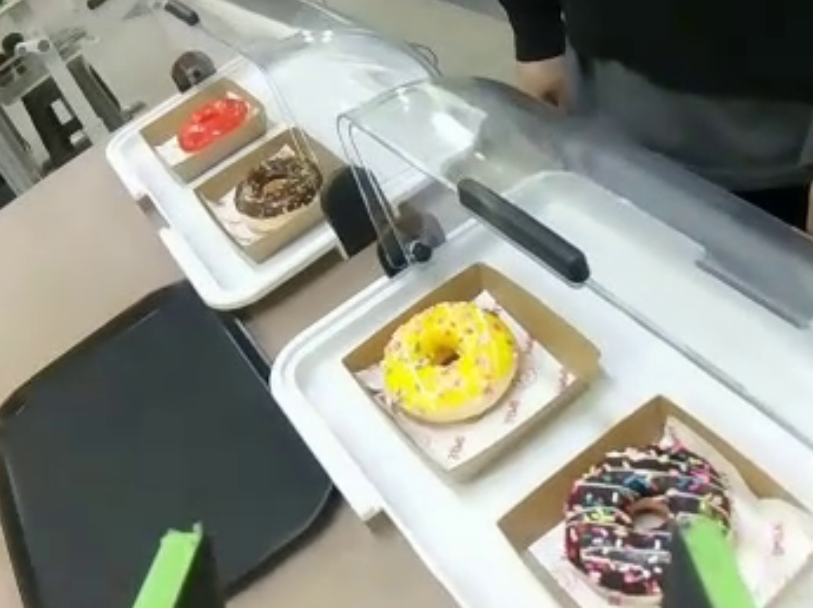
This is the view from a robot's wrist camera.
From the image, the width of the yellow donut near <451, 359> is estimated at 9.0 cm.
